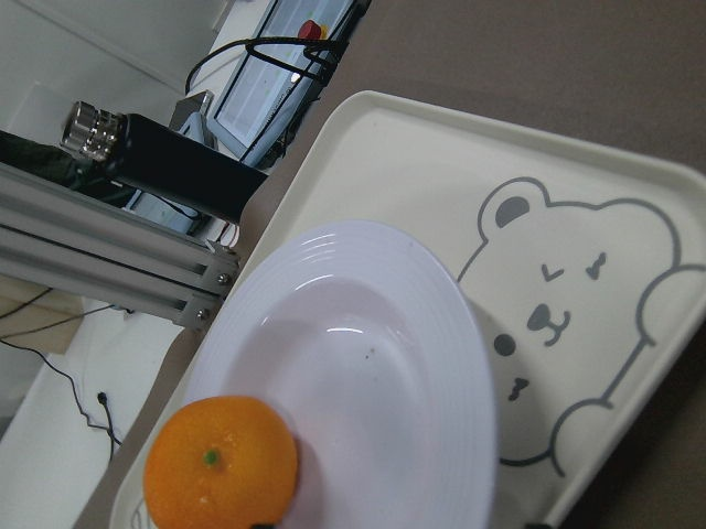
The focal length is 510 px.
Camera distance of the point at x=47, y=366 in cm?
approx. 105 centimetres

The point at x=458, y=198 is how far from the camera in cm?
approx. 26 centimetres

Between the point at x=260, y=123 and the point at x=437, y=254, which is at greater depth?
the point at x=260, y=123

